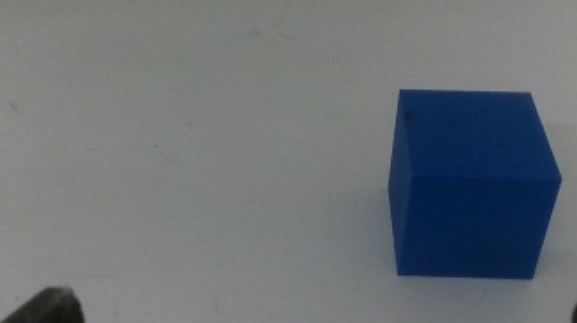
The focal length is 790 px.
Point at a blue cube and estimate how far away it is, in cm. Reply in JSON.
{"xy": [474, 167], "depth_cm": 27.4}
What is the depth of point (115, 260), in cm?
30.9
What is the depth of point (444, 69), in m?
0.417
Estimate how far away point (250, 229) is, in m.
0.324
